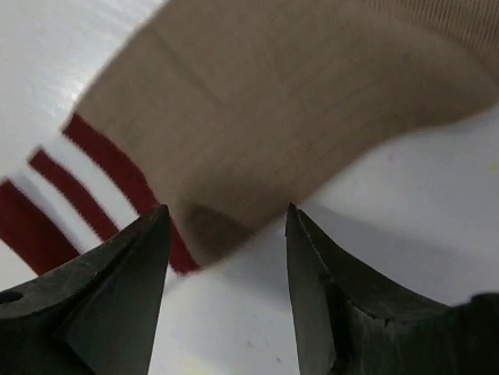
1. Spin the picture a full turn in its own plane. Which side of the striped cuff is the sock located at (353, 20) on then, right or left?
Right
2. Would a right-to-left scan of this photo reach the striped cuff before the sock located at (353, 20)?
No
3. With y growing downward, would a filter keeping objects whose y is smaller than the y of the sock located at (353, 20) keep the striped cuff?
No
